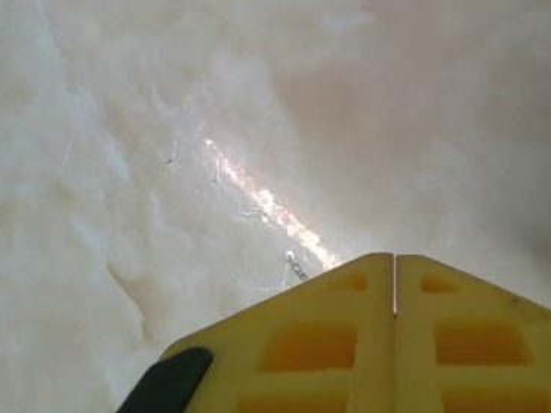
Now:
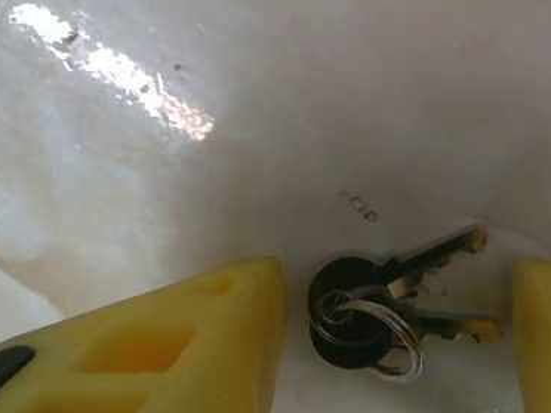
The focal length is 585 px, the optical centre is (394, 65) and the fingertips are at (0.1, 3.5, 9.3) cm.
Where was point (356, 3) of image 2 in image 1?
[304, 152]
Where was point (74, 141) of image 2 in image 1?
[162, 216]
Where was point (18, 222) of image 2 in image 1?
[132, 257]
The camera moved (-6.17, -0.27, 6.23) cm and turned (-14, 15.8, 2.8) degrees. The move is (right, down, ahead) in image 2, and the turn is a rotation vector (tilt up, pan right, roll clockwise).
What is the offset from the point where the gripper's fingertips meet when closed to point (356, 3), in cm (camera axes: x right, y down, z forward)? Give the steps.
In image 1: (304, 152)
Lens distortion: small
Corrected for the turn = (304, 152) rotated by (14, -15.8, -2.8) degrees = (129, 17)
Disparity in x = 129 - 356 = -227 px
Pixels from centre = 129 - 394 = -265 px
Depth = (focal length × move right - pixels from centre × move ahead) / disparity = (585 × (-6.17) - (-265) × 6.23) / (-227) = (-3609.45 - (-1650.95)) / (-227) = -1958.5 / (-227) = 8.6 cm
Right of the camera = (x - centre x) × depth / focal length = (356 - 394) × 8.6 / 585 = -0.6 cm
Down from the camera = (y - centre y) × depth / focal length = (3 - 65) × 8.6 / 585 = -0.9 cm
From the fingertips = (right, down, depth) - fingertips = (-0.6, -0.9, 8.6) - (0.1, 3.5, 9.3) = (-0.7, -4.4, -0.7) cm
Between the fingers? no
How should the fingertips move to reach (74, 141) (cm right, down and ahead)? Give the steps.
In image 1: (162, 216)
Lens distortion: small
Corrected for the turn = (162, 216) rotated by (14, -15.8, -2.8) degrees = (-34, 98)
Disparity in x = -34 - 74 = -108 px
Pixels from centre = -34 - 394 = -428 px
Depth = (focal length × move right - pixels from centre × move ahead) / disparity = (585 × (-6.17) - (-428) × 6.23) / (-108) = (-3609.45 - (-2666.44)) / (-108) = -943.01 / (-108) = 8.7 cm
Right of the camera = (x - centre x) × depth / focal length = (74 - 394) × 8.7 / 585 = -4.8 cm
Down from the camera = (y - centre y) × depth / focal length = (141 - 65) × 8.7 / 585 = 1.1 cm
From the fingertips = (right, down, depth) - fingertips = (-4.8, 1.1, 8.7) - (0.1, 3.5, 9.3) = (-4.9, -2.4, -0.6) cm
Between the fingers? no
